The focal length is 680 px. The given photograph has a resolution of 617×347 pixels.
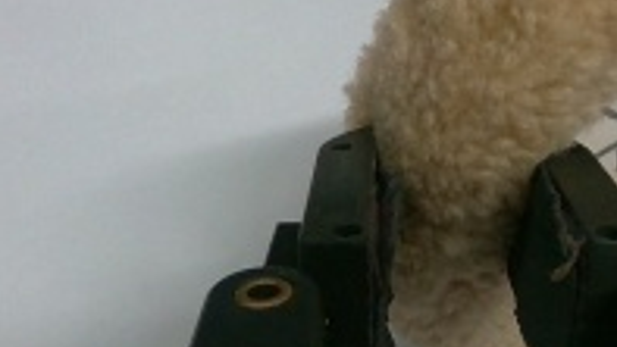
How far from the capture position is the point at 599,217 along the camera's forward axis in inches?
2.97

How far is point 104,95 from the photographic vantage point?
0.20 m

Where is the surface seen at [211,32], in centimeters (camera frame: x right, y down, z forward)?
(-3.0, -4.5, 22.0)

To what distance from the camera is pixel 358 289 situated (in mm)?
76

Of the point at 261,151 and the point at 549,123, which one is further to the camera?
the point at 261,151

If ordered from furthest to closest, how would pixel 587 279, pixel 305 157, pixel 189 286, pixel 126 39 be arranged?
pixel 126 39 > pixel 305 157 > pixel 189 286 > pixel 587 279

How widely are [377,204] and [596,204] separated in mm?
29

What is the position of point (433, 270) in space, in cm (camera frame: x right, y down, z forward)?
(1.9, 1.5, 10.2)

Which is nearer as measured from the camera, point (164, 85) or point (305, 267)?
point (305, 267)

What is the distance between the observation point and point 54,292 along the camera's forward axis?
0.17 metres

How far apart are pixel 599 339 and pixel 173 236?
0.399 feet

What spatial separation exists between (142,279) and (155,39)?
8.3 centimetres

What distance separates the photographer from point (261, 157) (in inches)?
7.54

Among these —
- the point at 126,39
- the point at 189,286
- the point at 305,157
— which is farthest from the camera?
the point at 126,39

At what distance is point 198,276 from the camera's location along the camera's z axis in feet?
0.56

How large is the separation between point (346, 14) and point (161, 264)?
0.346ft

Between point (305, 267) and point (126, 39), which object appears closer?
point (305, 267)

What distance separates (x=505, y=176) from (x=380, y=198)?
0.70 inches

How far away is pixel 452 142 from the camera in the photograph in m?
0.09

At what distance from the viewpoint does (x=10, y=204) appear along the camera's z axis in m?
0.18

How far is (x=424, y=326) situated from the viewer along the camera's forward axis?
0.370 ft

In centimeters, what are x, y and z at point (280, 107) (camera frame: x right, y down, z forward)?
(-0.8, -1.9, 20.2)
